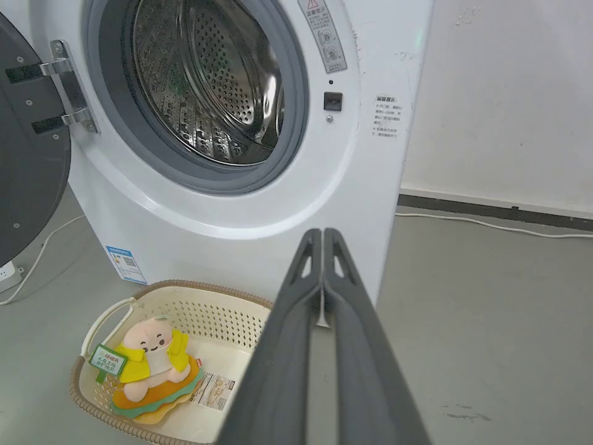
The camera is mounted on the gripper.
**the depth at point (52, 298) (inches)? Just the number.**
30

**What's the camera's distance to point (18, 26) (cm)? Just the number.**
42

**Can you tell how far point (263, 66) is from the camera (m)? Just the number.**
0.72

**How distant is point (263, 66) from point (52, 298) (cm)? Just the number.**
78

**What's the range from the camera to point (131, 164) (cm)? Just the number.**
54

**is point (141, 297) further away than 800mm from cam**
No

